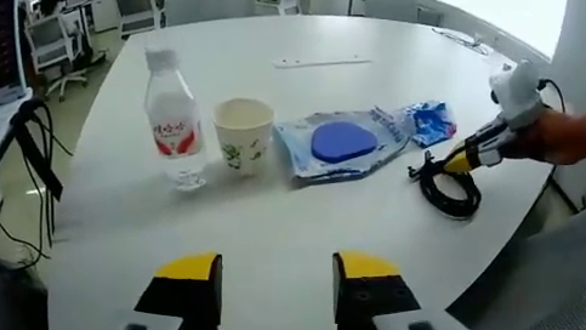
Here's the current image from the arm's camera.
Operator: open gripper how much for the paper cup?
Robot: 2.3 in
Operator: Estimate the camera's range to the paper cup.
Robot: 12.6 in
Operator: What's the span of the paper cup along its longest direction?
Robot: 3.8 in
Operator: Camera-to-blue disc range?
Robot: 14.6 in
